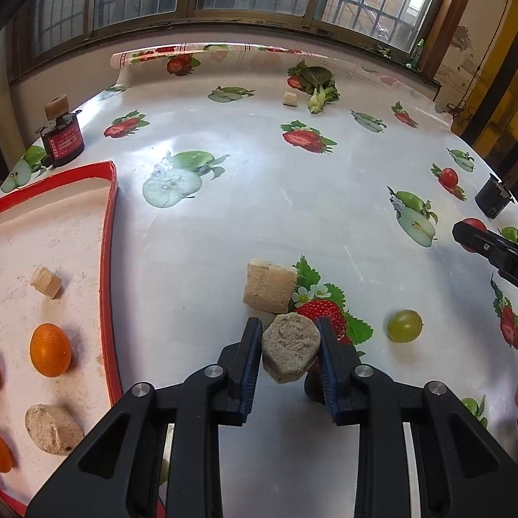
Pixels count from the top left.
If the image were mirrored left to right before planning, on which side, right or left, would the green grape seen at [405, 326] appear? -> Left
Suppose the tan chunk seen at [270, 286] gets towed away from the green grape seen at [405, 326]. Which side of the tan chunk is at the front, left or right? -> Left
